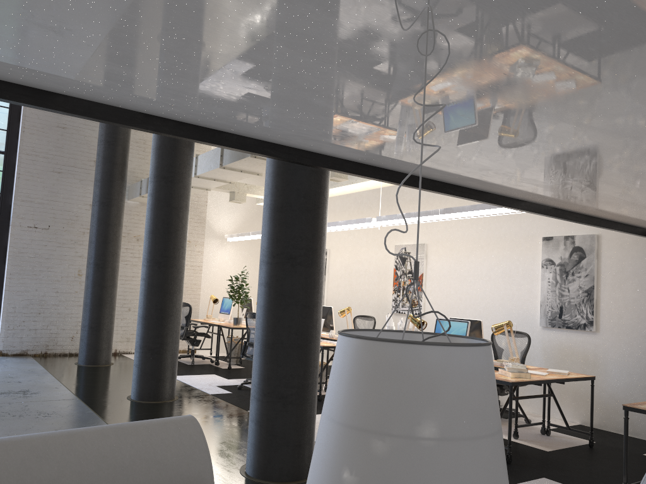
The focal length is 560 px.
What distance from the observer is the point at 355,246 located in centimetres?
1082

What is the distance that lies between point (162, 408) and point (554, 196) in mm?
4699

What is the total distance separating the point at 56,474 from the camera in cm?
216

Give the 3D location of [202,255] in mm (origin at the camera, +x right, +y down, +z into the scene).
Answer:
(-2550, 104, 11870)

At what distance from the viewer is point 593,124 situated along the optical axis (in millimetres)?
2638

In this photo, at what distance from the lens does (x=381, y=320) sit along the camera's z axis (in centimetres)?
1000

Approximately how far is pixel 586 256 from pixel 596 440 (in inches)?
86.1

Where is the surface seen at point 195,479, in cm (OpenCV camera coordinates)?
(-57, 103, 251)

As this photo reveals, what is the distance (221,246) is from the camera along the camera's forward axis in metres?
12.1

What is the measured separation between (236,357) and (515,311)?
16.4 ft

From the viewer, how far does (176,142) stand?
273 inches

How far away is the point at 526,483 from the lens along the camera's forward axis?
4.44 m

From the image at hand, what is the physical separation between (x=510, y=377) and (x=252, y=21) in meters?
4.41

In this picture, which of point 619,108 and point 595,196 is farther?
point 595,196

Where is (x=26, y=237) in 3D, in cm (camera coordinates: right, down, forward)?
(-529, -23, 998)

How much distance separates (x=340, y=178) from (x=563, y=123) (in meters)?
4.85

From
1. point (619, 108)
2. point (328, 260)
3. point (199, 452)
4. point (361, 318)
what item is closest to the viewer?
point (619, 108)

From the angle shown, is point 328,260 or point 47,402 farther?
point 328,260

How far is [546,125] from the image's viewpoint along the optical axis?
8.85 ft

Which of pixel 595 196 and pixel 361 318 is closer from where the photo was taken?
pixel 595 196

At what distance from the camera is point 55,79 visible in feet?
8.08

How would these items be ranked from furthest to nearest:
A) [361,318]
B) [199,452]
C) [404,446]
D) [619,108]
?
1. [361,318]
2. [199,452]
3. [619,108]
4. [404,446]

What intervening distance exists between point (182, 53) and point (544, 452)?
5.03 metres
